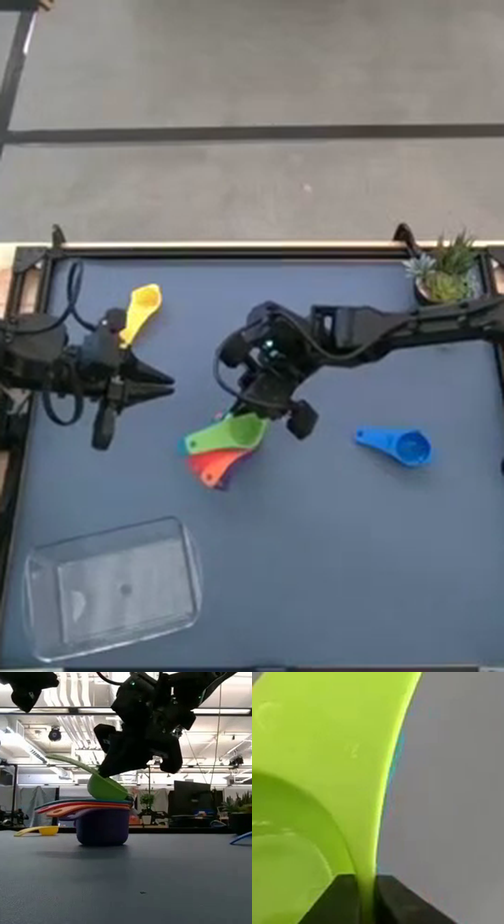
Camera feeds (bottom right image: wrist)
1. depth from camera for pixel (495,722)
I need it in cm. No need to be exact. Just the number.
32
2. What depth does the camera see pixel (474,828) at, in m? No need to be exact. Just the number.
0.28
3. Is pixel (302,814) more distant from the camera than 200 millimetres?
no
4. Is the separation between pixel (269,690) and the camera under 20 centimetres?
yes
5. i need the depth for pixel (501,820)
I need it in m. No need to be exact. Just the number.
0.29
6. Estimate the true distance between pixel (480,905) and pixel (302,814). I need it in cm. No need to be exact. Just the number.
17
